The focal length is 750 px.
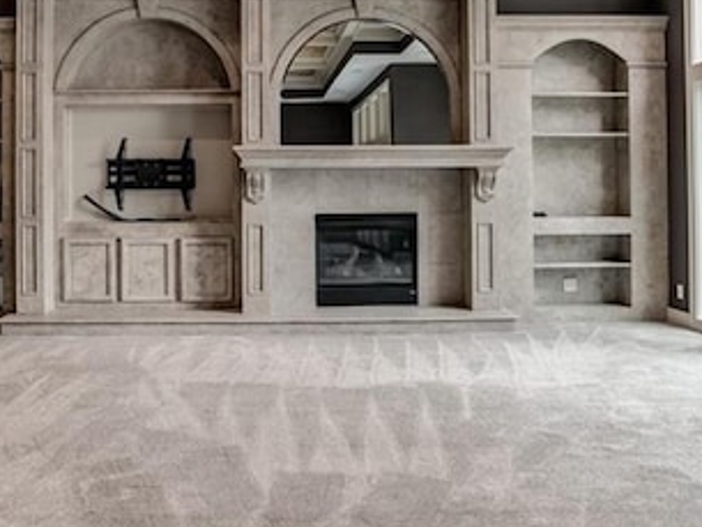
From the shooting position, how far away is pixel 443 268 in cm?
643

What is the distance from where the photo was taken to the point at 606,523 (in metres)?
2.75

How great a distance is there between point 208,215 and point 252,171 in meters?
0.67

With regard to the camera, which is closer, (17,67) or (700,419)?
(700,419)

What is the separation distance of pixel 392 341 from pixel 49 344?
2524 mm

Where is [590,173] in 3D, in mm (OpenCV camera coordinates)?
(2057, -804, 6706)

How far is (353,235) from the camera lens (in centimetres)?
631

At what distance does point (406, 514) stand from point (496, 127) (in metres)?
4.15

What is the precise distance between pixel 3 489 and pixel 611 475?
2359 mm

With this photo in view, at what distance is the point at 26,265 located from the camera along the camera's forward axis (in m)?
5.80

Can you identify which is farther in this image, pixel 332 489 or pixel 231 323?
pixel 231 323

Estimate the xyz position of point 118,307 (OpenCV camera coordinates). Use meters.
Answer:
(-1.92, 0.35, 6.02)

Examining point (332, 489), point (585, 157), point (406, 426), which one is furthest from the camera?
point (585, 157)

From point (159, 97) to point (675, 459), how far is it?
14.7 ft

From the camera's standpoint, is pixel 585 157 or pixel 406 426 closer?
pixel 406 426

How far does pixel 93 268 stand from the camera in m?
6.02

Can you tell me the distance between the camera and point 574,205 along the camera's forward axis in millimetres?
6694

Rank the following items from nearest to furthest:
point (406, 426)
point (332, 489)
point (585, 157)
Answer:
point (332, 489), point (406, 426), point (585, 157)

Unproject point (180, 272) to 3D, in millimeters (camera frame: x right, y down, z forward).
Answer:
(-1425, 70, 6125)

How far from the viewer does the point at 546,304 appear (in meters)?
6.65

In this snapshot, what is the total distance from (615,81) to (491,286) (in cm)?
216

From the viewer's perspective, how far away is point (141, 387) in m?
4.27

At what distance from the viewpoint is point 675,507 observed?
2901 millimetres
